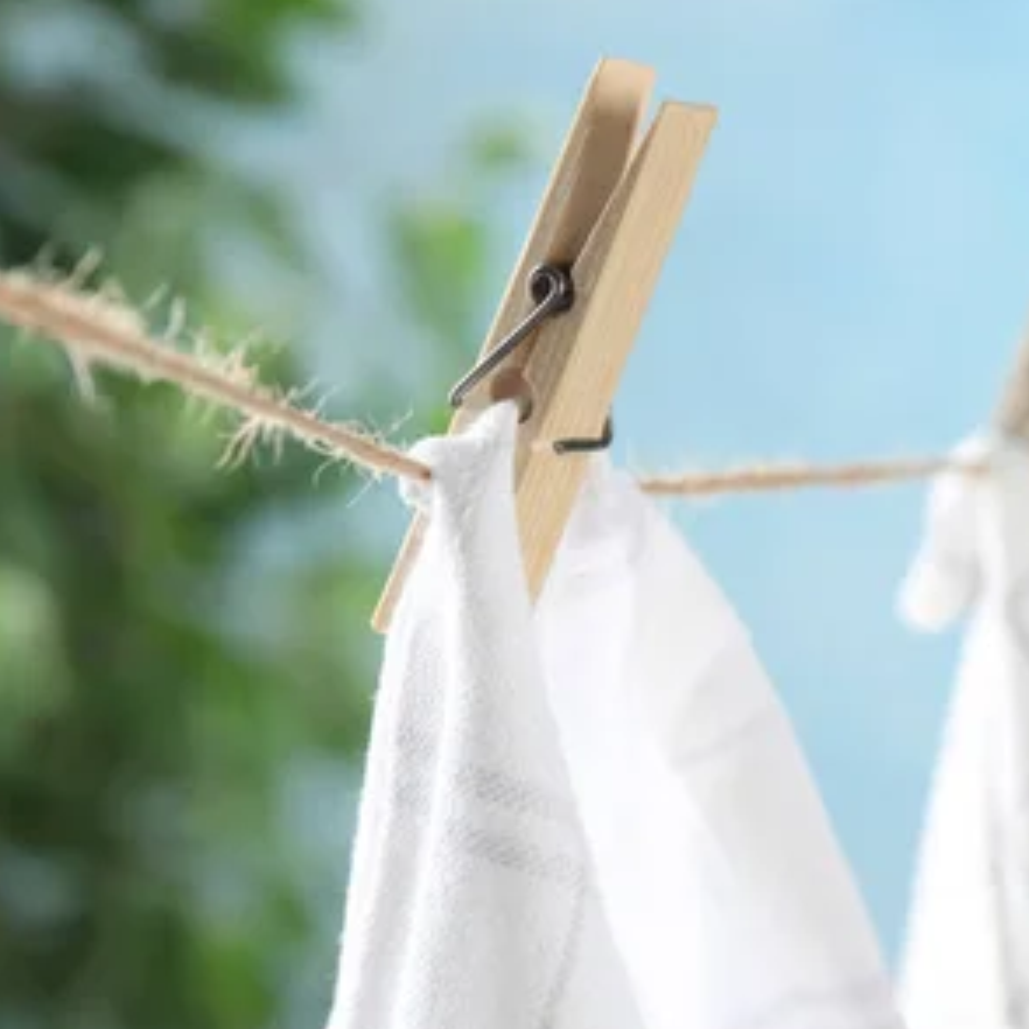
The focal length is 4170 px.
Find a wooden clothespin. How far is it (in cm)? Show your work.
Position in the image: (575, 299)
Endpoints: (379, 628), (652, 75)
Span in the image = sqrt((652 - 379)^2 + (628 - 75)^2) = 617 px
Physical span: about 7.1 cm
Distance from the camera = focal length * physical span / span in the image = 4170 * 7.1 / 617 = 48.0 cm
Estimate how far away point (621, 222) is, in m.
0.474
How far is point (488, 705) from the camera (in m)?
0.476
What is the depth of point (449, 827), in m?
0.478
